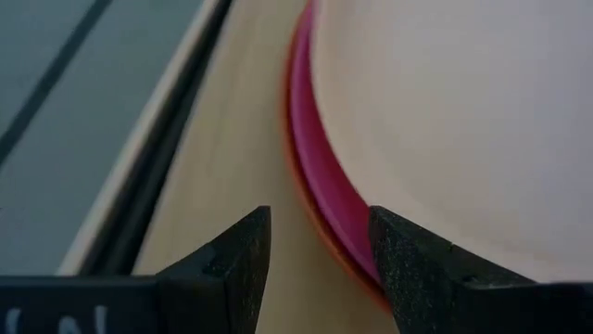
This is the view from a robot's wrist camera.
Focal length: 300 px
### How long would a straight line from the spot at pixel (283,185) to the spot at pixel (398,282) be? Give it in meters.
0.076

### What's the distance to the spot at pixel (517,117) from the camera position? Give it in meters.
0.146

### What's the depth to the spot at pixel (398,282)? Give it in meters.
0.083

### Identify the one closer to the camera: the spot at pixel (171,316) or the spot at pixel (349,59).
spot at pixel (171,316)

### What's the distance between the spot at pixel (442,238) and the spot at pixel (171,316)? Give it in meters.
0.067

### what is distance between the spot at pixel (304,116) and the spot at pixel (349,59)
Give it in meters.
0.042

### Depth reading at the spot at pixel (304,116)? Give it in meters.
0.135

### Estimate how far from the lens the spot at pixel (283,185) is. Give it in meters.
0.146

